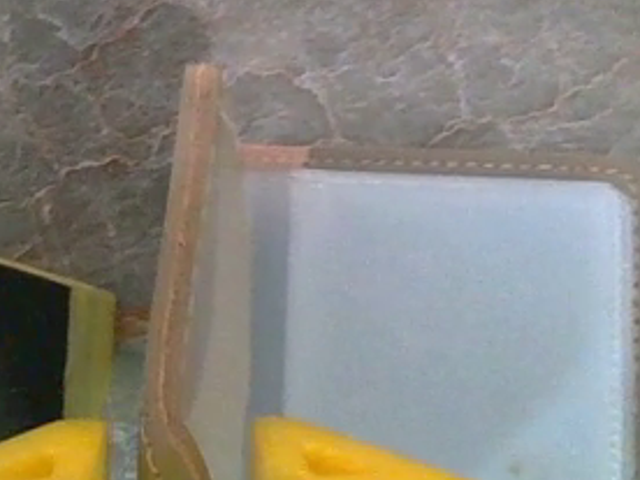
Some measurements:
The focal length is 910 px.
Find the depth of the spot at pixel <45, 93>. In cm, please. 17.5
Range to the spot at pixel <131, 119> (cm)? 17.3
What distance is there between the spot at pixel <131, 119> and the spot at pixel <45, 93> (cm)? 1.9
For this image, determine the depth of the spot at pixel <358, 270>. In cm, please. 16.8
